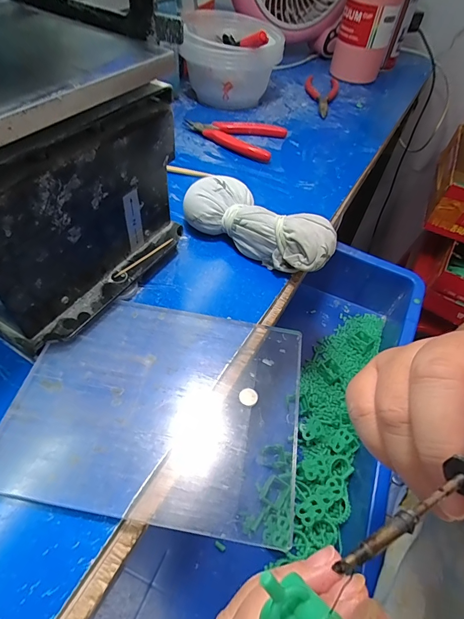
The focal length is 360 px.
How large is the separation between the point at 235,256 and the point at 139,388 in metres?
0.14

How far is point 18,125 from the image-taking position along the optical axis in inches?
5.77

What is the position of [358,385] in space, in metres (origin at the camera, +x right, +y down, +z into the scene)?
(0.058, 0.035, 0.161)

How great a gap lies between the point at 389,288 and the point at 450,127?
0.58 m

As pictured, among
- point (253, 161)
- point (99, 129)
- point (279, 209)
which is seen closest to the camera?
point (99, 129)

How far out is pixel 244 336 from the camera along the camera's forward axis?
0.26 metres

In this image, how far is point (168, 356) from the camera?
0.794 ft

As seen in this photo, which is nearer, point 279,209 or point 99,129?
point 99,129

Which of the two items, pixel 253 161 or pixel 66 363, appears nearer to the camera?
pixel 66 363

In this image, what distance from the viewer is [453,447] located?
114 mm

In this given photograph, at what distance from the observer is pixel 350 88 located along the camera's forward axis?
55.9 cm

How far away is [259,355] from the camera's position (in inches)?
9.67

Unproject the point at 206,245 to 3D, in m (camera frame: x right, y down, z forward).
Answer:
(-0.022, -0.057, 0.317)

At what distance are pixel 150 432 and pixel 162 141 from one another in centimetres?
19.1

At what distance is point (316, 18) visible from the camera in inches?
23.00

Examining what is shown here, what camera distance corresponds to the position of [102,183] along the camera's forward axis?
21.4cm

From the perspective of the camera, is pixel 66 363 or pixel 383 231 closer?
pixel 66 363

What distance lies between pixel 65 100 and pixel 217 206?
157 millimetres

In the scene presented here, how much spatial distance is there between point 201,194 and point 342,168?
0.661 ft

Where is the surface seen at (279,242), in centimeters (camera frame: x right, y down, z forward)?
(3.8, -5.3, 28.3)

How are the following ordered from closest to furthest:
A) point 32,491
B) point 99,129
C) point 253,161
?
point 32,491, point 99,129, point 253,161

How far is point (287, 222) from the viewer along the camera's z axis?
0.908 feet

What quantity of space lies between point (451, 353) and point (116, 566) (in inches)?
7.21
